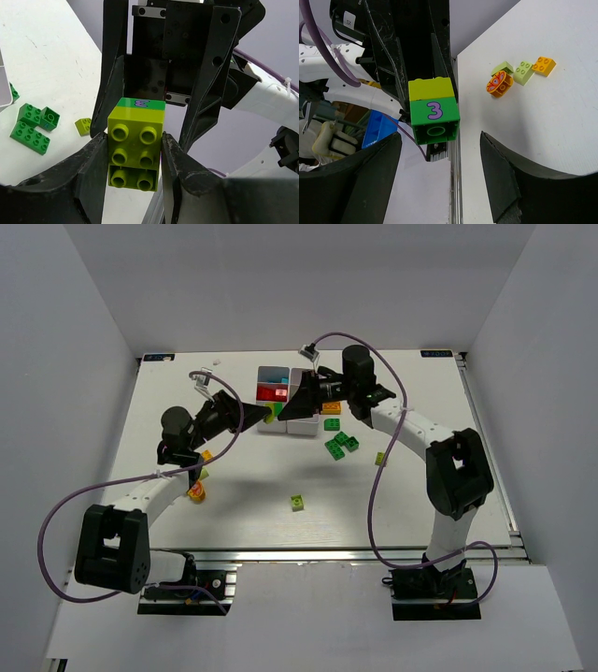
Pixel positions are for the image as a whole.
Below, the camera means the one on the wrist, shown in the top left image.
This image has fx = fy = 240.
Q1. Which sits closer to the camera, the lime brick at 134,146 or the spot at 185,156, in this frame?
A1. spot at 185,156

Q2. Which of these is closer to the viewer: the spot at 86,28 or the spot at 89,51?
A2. spot at 89,51

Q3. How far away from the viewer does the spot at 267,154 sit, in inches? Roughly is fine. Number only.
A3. 19

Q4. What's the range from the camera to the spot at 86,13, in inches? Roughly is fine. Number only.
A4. 32

